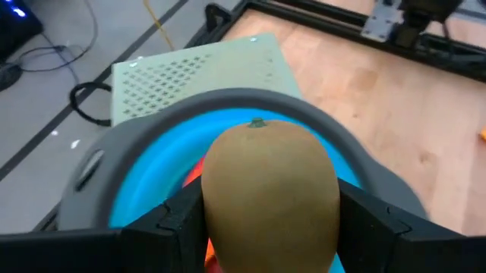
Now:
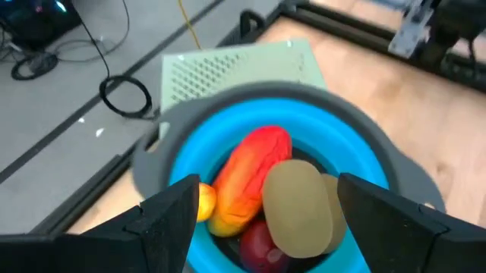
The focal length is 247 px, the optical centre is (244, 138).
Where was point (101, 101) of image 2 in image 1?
[73, 111]
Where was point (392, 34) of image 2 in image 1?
[365, 19]
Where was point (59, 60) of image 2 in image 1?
[23, 70]
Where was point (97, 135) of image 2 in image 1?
[72, 147]
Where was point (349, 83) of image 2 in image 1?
[325, 75]
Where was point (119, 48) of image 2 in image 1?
[87, 53]
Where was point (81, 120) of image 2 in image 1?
[54, 132]
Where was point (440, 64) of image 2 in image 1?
[415, 47]
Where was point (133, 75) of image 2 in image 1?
[105, 81]
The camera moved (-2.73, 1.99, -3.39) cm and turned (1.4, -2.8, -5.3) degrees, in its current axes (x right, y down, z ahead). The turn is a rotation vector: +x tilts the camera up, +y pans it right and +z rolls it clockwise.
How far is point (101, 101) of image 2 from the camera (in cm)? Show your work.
Match in image 1: (73, 111)
Lens distortion: small
Corrected for the turn = (73, 111) rotated by (-1.4, 2.8, 5.3) degrees = (94, 103)
Parallax in x = 94 - 101 = -7 px, too small to triangulate
Estimated depth ≈ 160.4 cm
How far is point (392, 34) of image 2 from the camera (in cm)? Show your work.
Match in image 1: (365, 19)
Lens distortion: small
Corrected for the turn = (365, 19) rotated by (-1.4, 2.8, 5.3) degrees = (389, 36)
Parallax in x = 389 - 392 = -3 px, too small to triangulate
Estimated depth ≈ 58.6 cm
